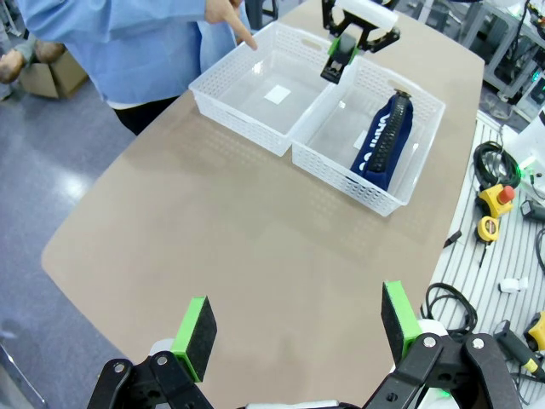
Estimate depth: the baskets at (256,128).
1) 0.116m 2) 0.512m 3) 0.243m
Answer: 2
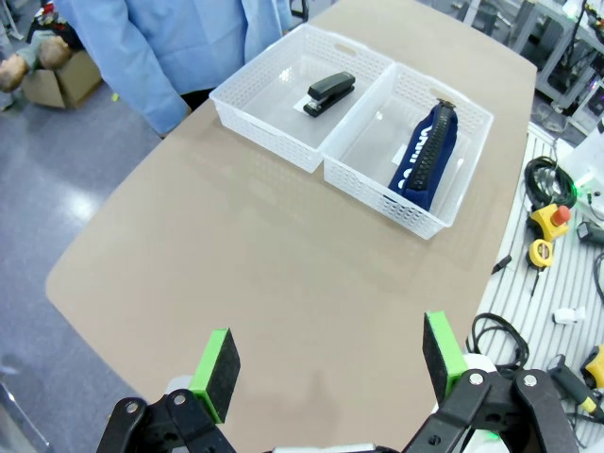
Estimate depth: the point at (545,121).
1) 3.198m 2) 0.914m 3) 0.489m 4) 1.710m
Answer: 4
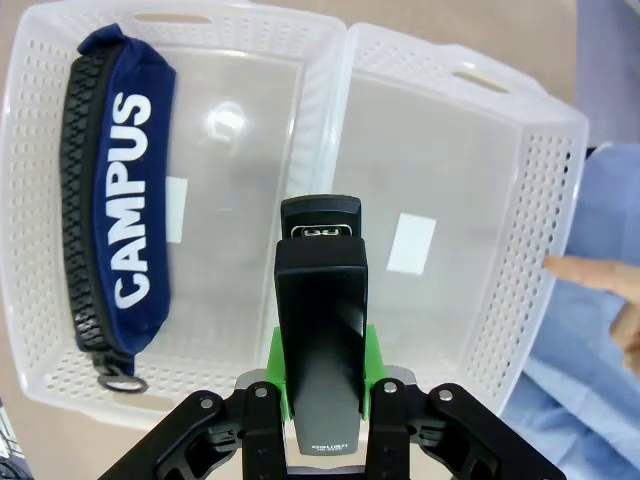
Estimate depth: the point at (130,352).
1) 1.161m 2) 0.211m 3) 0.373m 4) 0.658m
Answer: 2
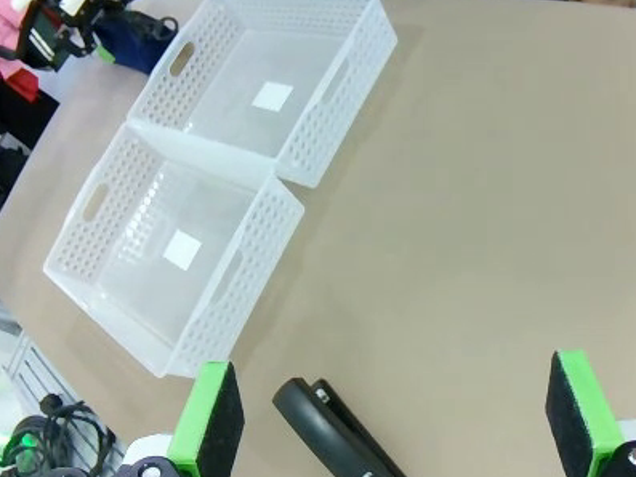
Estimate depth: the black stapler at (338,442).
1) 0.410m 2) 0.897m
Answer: 1
